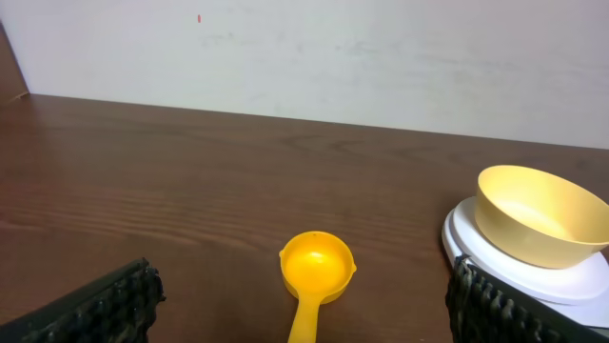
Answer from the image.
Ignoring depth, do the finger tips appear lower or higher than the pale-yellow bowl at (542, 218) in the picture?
lower
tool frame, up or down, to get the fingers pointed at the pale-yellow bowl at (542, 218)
down
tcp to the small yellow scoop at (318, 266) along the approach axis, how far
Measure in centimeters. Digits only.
15.4
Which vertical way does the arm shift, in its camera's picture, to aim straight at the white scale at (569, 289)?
down
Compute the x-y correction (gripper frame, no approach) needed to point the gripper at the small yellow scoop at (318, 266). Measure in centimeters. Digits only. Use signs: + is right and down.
1.1, 13.8
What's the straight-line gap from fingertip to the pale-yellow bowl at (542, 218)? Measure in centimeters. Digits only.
35.0
